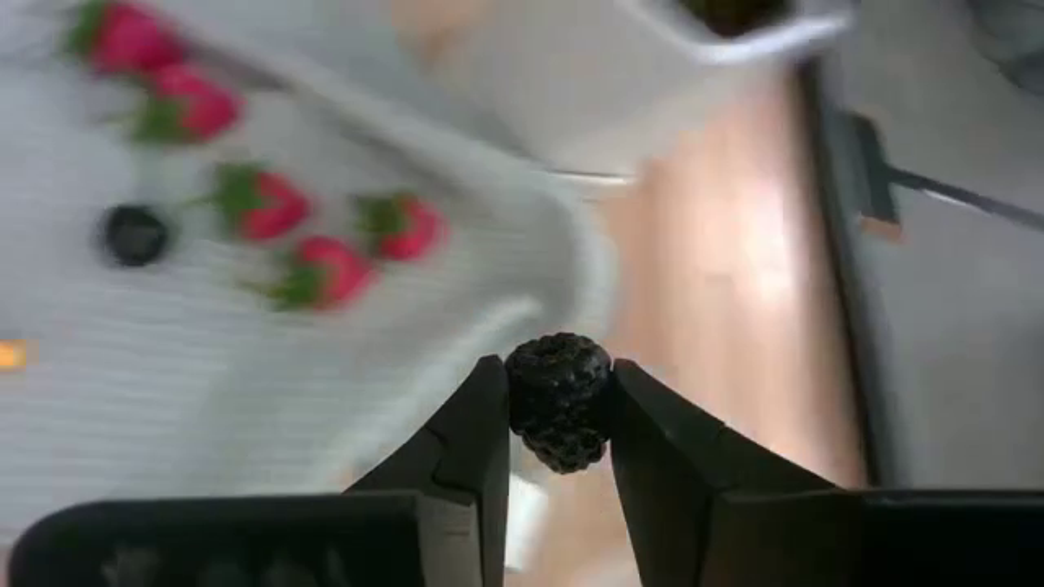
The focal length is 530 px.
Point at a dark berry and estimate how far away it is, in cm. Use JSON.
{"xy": [136, 233], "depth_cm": 21.1}
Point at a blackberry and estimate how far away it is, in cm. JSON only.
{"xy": [560, 366], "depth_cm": 9.6}
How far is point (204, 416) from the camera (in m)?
0.205
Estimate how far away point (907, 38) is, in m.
2.179
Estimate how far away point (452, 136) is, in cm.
25.0
